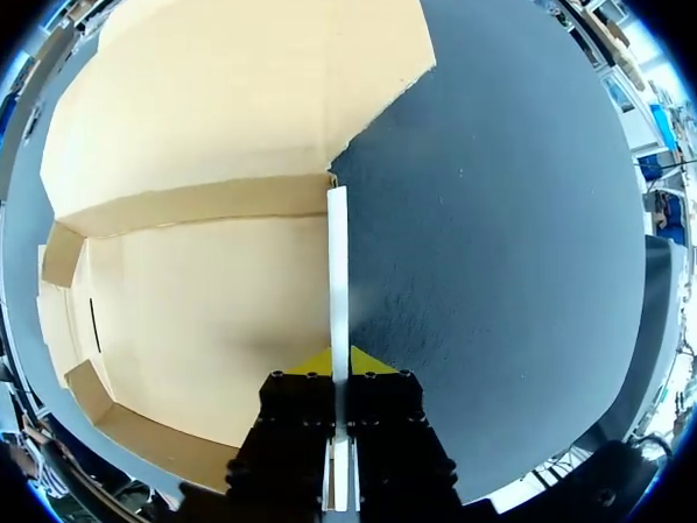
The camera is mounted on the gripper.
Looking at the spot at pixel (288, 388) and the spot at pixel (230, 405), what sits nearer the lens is the spot at pixel (288, 388).
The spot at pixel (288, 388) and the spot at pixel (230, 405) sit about 80 mm from each other.
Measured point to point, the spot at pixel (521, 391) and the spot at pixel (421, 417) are 134 mm apart.
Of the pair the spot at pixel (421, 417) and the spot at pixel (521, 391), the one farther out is the spot at pixel (521, 391).
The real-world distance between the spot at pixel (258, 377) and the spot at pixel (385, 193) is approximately 117 mm.
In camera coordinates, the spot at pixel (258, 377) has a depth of 114 mm.
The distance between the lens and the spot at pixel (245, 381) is 114 mm.
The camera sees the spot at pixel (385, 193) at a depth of 119 mm.
